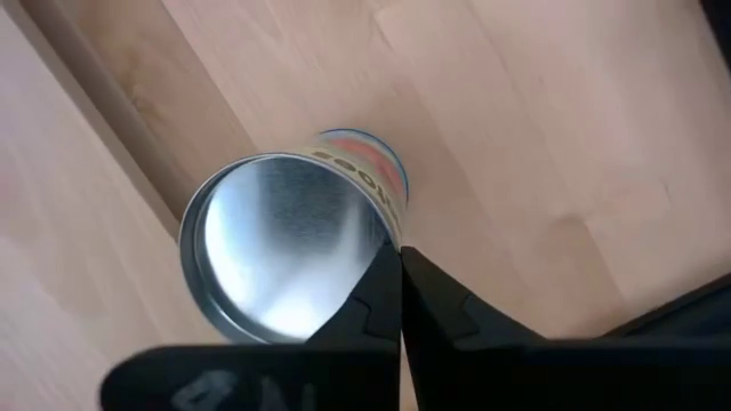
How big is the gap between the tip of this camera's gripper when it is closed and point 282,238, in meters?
0.040

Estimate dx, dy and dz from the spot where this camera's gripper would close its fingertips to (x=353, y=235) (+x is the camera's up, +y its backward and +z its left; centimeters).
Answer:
(0.9, -1.2, 1.4)

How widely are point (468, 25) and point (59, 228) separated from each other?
23.1 centimetres

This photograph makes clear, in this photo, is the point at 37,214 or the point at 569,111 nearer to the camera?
the point at 37,214

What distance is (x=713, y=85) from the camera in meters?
0.200

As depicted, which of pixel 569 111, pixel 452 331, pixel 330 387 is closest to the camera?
pixel 330 387

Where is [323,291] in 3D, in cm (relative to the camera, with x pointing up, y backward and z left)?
(-2.9, -12.6, 1.3)

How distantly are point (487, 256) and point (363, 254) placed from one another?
0.126 metres

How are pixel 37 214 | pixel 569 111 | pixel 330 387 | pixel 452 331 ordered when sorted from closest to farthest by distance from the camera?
pixel 330 387 < pixel 452 331 < pixel 37 214 < pixel 569 111

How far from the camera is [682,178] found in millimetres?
210

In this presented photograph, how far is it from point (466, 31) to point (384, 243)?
14.3 centimetres

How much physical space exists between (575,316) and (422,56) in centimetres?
18.2

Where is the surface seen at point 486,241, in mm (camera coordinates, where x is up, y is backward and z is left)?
(-21, -221, -73)

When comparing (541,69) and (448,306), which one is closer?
(448,306)

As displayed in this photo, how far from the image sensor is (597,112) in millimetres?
204

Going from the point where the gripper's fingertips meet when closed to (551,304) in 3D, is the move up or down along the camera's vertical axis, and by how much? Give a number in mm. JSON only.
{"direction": "down", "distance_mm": 42}

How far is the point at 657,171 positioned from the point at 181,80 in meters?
0.275

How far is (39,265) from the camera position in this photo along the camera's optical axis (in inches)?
7.19

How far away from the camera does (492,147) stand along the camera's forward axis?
0.210m

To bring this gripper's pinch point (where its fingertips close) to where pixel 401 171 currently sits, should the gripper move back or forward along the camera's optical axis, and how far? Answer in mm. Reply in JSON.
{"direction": "forward", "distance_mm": 92}

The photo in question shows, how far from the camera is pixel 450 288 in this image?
0.079m

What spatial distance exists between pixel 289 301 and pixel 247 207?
0.115 feet

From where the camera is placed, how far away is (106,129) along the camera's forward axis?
175mm

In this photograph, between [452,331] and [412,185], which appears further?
[412,185]

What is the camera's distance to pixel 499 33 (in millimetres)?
198

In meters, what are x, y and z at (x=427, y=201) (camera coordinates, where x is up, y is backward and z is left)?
(0.002, -0.217, -0.038)

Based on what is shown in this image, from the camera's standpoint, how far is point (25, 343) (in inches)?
7.53
